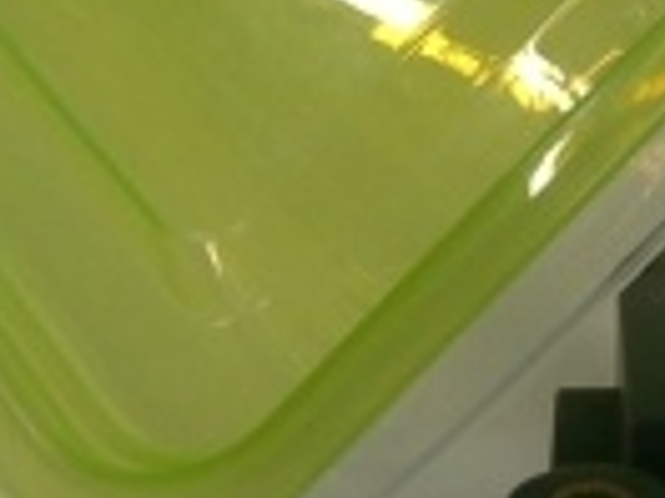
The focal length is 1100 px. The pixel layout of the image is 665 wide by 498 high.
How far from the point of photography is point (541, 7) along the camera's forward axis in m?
0.17

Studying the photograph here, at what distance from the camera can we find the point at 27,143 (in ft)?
0.64

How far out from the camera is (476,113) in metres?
0.17

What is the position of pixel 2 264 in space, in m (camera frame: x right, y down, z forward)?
(-0.050, 0.003, 0.192)

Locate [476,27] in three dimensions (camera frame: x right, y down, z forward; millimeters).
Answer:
(22, -34, 171)

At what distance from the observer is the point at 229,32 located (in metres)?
0.19

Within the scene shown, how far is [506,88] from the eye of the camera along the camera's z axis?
0.547 feet

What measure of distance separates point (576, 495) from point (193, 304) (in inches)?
4.40

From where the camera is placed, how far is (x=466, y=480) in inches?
5.70

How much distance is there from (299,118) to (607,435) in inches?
4.03

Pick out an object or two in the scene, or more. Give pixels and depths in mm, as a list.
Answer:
- tub (234,42): 186 mm

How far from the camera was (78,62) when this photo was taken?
196 mm

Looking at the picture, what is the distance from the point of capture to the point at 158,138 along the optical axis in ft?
0.61
